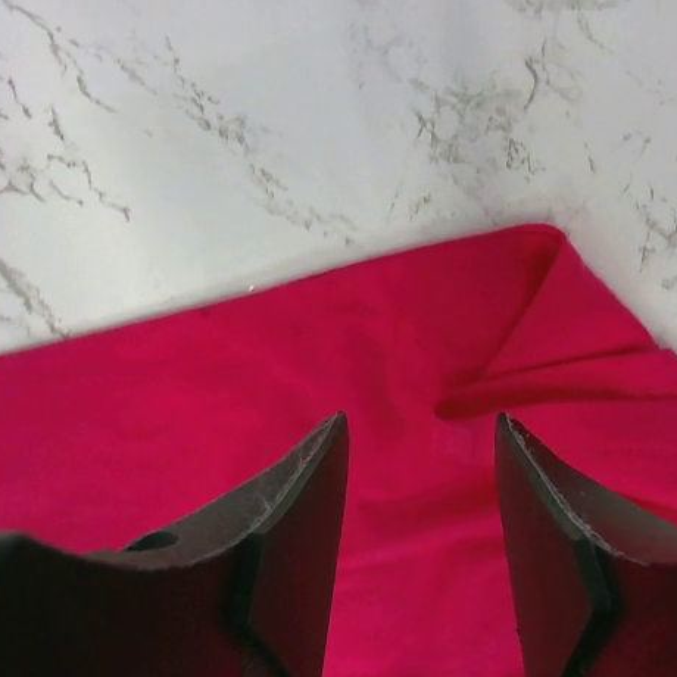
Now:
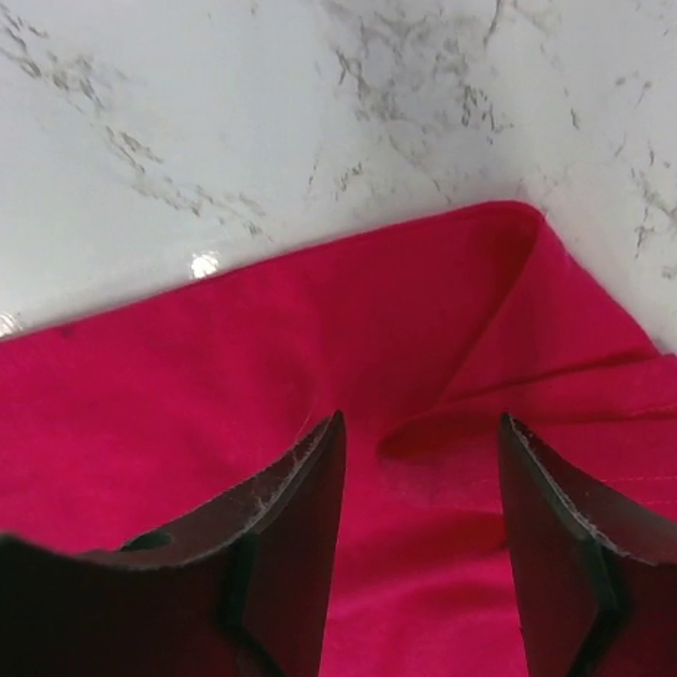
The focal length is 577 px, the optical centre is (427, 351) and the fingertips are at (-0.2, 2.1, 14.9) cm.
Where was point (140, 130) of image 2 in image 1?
[274, 167]
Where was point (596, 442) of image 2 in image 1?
[607, 418]
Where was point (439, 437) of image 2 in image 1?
[481, 407]
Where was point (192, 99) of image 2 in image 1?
[312, 146]
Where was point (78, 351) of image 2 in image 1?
[212, 327]
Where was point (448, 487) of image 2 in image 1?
[485, 450]
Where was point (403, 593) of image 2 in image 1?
[448, 541]
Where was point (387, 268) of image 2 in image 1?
[446, 272]
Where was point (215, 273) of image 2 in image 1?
[318, 271]
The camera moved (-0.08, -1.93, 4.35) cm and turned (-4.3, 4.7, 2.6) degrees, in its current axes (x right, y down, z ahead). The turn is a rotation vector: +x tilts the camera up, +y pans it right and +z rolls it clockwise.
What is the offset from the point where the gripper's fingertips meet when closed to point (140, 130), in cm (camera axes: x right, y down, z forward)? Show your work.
Match in image 1: (274, 167)
Lens distortion: small
Without the rotation = (274, 167) rotated by (4.3, -4.7, -2.6) degrees = (207, 121)
Parallax in x = 207 - 140 = 67 px
Pixels from centre = 207 - 427 = -220 px
Depth = (focal length * move right - pixels from centre * move ahead) / parallax = (577 * (-0.08) - (-220) * 4.35) / 67 = (-46.16 - (-957)) / 67 = 910.84 / 67 = 13.6 cm
Right of the camera = (x - centre x) * depth / focal length = (140 - 427) * 13.6 / 577 = -6.8 cm
Down from the camera = (y - centre y) * depth / focal length = (130 - 351) * 13.6 / 577 = -5.2 cm
From the fingertips = (right, down, depth) - fingertips = (-6.8, -5.2, 13.6) - (-0.2, 2.1, 14.9) = (-6.6, -7.3, -1.3) cm
Would closing now pinch that exact spot? no
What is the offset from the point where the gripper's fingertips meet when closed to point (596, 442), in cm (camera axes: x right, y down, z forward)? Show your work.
Match in image 1: (607, 418)
Lens distortion: small
Without the rotation = (607, 418) rotated by (4.3, -4.7, -2.6) degrees = (557, 366)
Parallax in y = 366 - 442 = -76 px
Pixels from centre = 366 - 351 = 15 px
Depth = (focal length * move down - pixels from centre * move ahead) / parallax = (577 * (-1.93) - 15 * 4.35) / (-76) = (-1113.61 - 65.25) / (-76) = -1178.86 / (-76) = 15.5 cm
Right of the camera = (x - centre x) * depth / focal length = (596 - 427) * 15.5 / 577 = 4.5 cm
Down from the camera = (y - centre y) * depth / focal length = (442 - 351) * 15.5 / 577 = 2.4 cm
From the fingertips = (right, down, depth) - fingertips = (4.5, 2.4, 15.5) - (-0.2, 2.1, 14.9) = (4.7, 0.3, 0.6) cm
Would closing now pinch that exact spot? maybe
